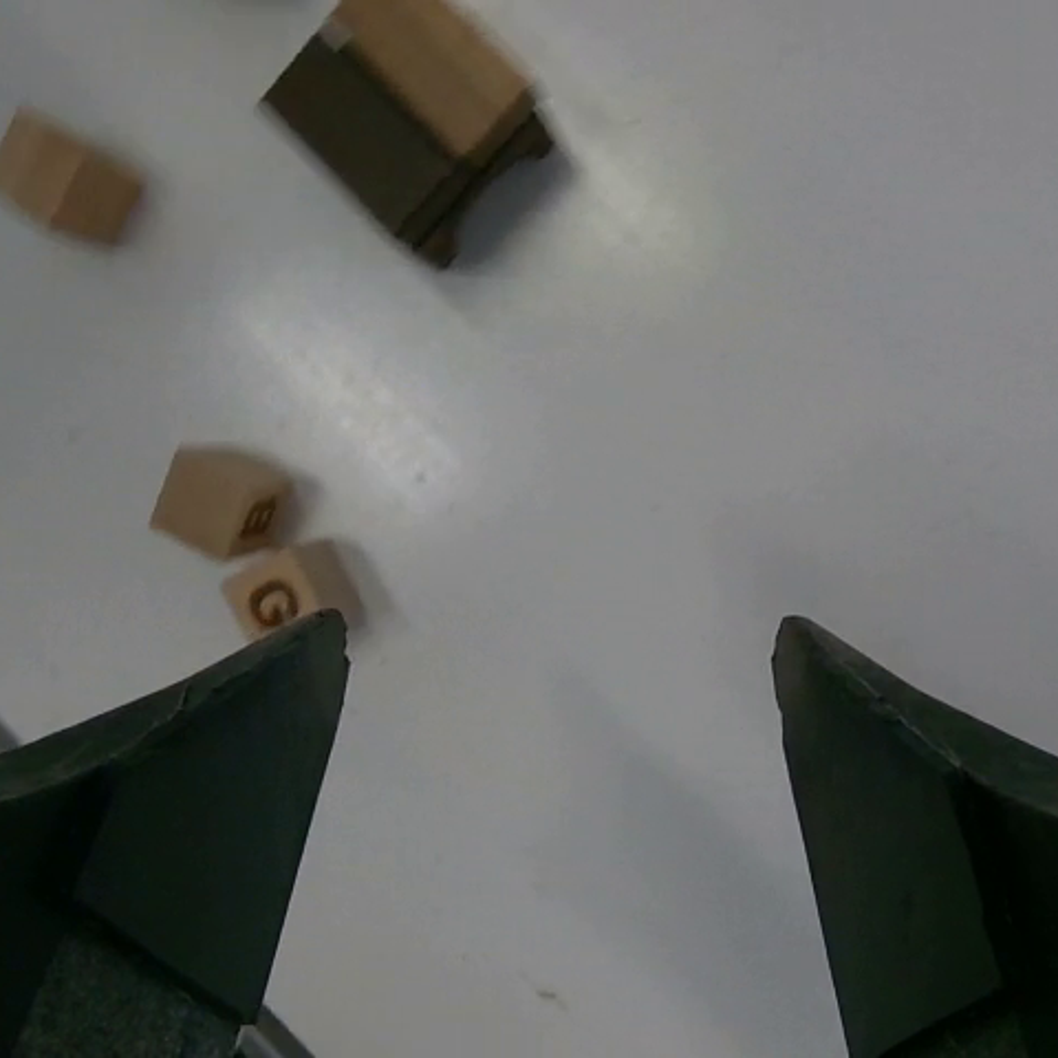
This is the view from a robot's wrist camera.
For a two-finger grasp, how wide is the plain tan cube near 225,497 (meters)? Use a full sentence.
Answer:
The true width of the plain tan cube near 225,497 is 0.040 meters.
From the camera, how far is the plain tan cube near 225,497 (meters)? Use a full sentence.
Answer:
The distance from the camera to the plain tan cube near 225,497 is 0.281 meters.
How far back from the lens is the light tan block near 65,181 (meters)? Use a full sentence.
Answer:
The scene depth at the light tan block near 65,181 is 0.278 meters.
